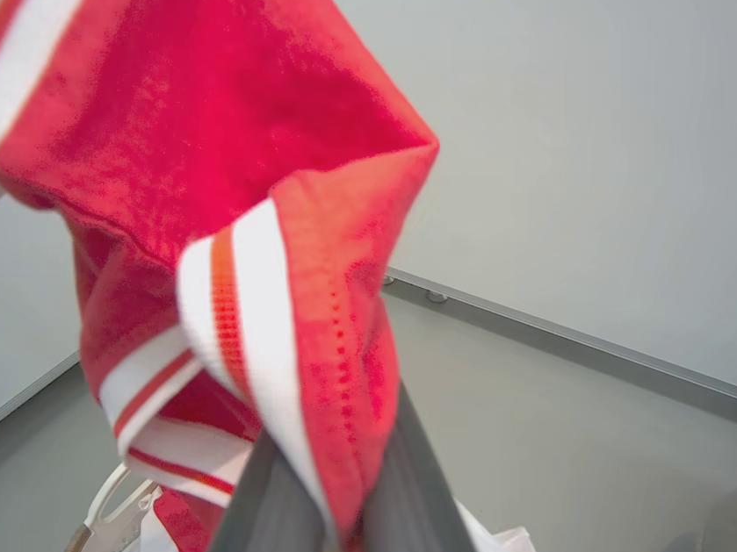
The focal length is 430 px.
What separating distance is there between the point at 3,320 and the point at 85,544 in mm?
290

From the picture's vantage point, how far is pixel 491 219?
0.603 metres

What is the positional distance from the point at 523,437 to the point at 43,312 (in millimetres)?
649

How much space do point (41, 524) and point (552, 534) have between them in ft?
1.951

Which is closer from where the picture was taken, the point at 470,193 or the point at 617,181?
the point at 617,181

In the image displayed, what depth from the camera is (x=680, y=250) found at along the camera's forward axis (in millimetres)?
518

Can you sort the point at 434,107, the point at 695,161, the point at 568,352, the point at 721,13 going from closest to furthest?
the point at 721,13, the point at 695,161, the point at 434,107, the point at 568,352

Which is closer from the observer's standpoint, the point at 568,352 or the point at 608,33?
the point at 608,33

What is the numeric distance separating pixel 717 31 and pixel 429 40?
27.2 cm

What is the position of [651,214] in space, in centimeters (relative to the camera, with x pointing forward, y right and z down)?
(51.0, 31.9, -6.9)

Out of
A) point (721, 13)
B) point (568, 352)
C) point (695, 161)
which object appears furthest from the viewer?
point (568, 352)

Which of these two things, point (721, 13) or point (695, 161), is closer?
point (721, 13)

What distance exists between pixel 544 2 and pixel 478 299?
0.396 metres

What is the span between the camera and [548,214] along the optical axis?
564 mm

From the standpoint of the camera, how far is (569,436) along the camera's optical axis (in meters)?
0.599

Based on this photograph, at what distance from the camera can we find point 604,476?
21.94 inches

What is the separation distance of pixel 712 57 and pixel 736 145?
0.090m

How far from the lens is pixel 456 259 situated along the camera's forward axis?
662 mm

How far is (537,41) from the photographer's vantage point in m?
0.466

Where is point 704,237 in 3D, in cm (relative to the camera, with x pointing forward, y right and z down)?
(49.9, 37.0, -4.3)

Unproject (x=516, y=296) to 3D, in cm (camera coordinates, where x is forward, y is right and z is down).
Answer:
(65.0, 21.4, 3.0)

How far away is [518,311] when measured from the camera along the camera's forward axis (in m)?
0.664

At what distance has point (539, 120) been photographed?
0.508 meters
